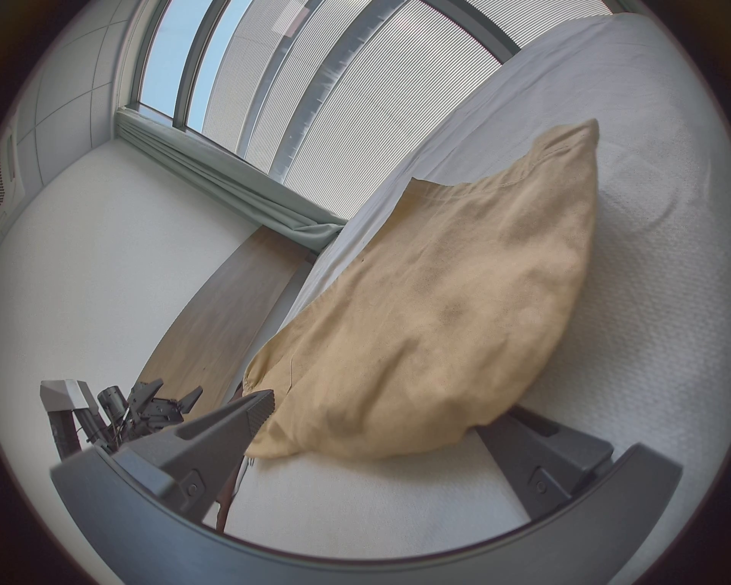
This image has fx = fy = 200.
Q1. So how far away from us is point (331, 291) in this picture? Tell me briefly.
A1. Depth: 0.300 metres.

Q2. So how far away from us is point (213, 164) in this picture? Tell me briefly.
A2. Depth: 0.927 metres.

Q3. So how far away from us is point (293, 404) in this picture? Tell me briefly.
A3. Depth: 0.150 metres.

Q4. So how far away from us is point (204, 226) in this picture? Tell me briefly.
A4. Depth: 1.023 metres.

